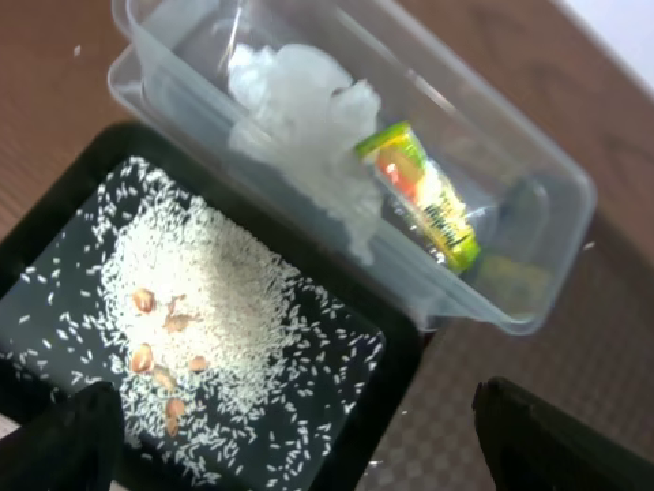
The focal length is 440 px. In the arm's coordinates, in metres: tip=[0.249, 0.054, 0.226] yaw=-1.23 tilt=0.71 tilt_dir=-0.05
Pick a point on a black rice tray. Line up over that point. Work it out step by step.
Black rice tray: at (25, 341)
Spot straight below the gripper: (190, 354)
Error right in the picture ~ -0.105 m
Error up in the picture ~ 0.008 m
Picture right, in the arm's axes = (cos(yaw), sin(yaw)) = (cos(-1.23), sin(-1.23)) = (0.334, -0.942)
Picture up, in the arm's axes = (-sin(yaw), cos(yaw)) = (0.942, 0.334)
Move = error right * picture right + error up * picture up = -0.105 * (0.334, -0.942) + 0.008 * (0.942, 0.334) = (-0.028, 0.102) m
Goal = tip + move = (0.249, 0.054) + (-0.028, 0.102) = (0.221, 0.156) m
Length of the move = sqrt((-0.028)**2 + 0.102**2) = 0.106 m
Already lined up (within 0.02 m)? 0.106 >= 0.02, so no
